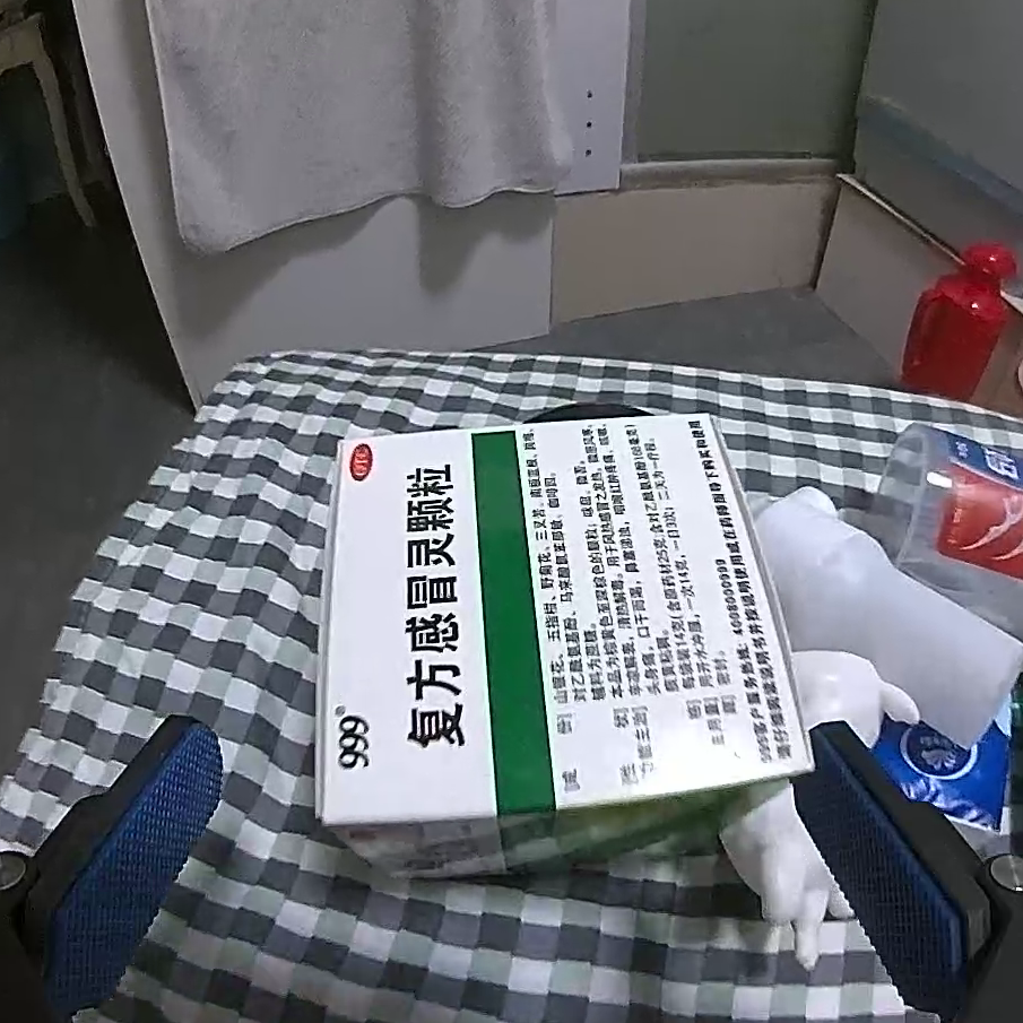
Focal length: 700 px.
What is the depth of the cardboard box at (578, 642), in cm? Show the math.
Physical size ≈ 7.6 cm
Opposite edges: (321, 662), (780, 627)
Size in the image = √((780 − 321)² + (662 − 627)²) = 460 px
Depth = focal length × physical size ÷ size in the image = 700 × 7.6 ÷ 460 = 11.6 cm
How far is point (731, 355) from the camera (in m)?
1.15
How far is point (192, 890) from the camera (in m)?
0.15
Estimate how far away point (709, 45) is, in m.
0.88
